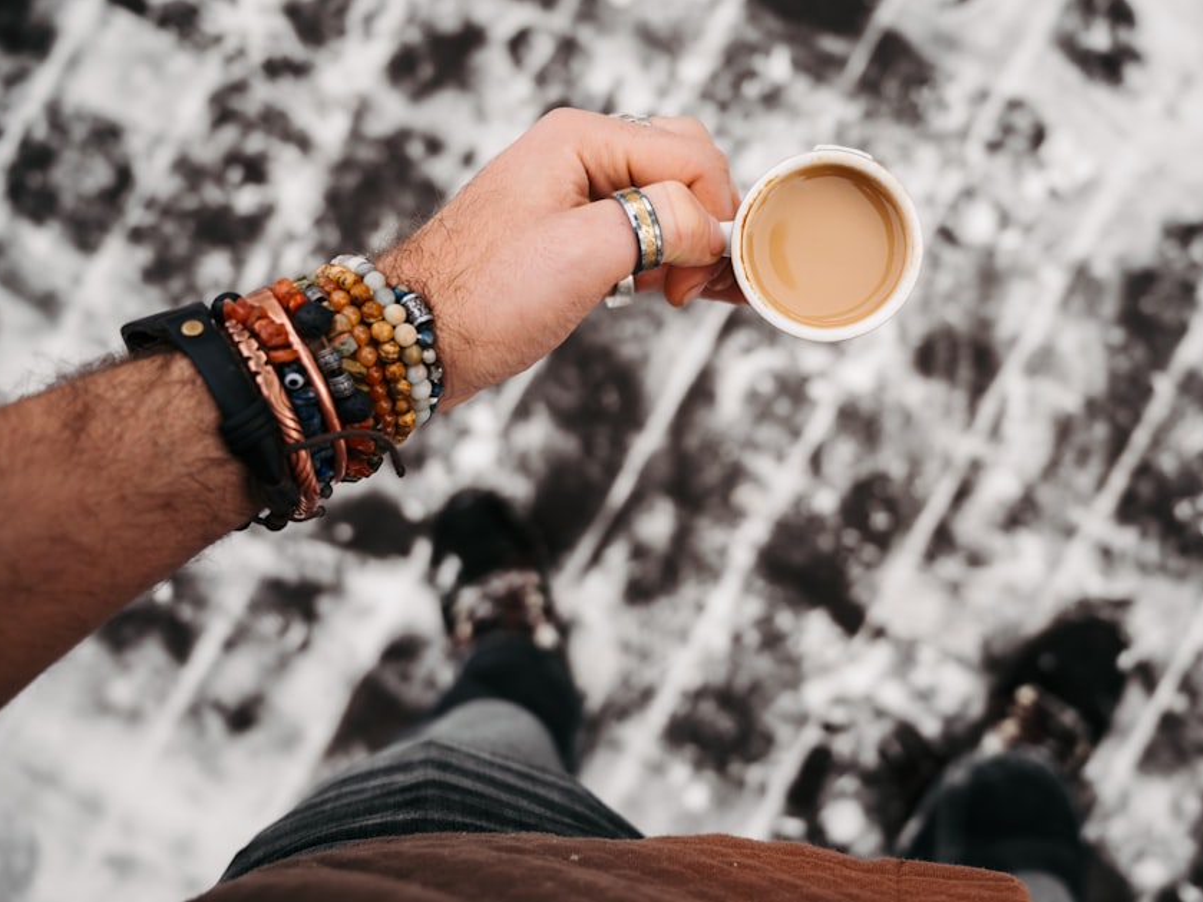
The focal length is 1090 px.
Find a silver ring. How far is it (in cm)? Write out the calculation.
Location: (643, 227)
Endpoints: (631, 187), (654, 268)
Size in the image = √((654 - 631)² + (268 - 187)²) = 84 px
Actual size ≈ 2.6 cm
Depth = focal length · actual size / size in the image = 1090 · 2.6 / 84 = 33.7 cm
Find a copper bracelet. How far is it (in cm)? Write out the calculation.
Location: (281, 418)
Endpoints: (233, 320), (319, 514)
Size in the image = √((319 - 233)² + (514 - 320)²) = 212 px
Actual size ≈ 6.1 cm
Depth = focal length · actual size / size in the image = 1090 · 6.1 / 212 = 31.4 cm
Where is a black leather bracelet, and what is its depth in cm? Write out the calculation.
Location: (227, 395)
Endpoints: (167, 311), (296, 501)
Size in the image = √((296 - 167)² + (501 - 311)²) = 230 px
Actual size ≈ 6.5 cm
Depth = focal length · actual size / size in the image = 1090 · 6.5 / 230 = 30.8 cm
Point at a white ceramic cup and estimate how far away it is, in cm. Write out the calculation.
Location: (892, 197)
Endpoints: (767, 320), (888, 171)
Size in the image = √((888 - 767)² + (320 - 171)²) = 192 px
Actual size ≈ 6.0 cm
Depth = focal length · actual size / size in the image = 1090 · 6.0 / 192 = 34.1 cm
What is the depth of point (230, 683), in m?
0.517
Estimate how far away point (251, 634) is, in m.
0.518
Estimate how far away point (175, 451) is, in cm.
31.0
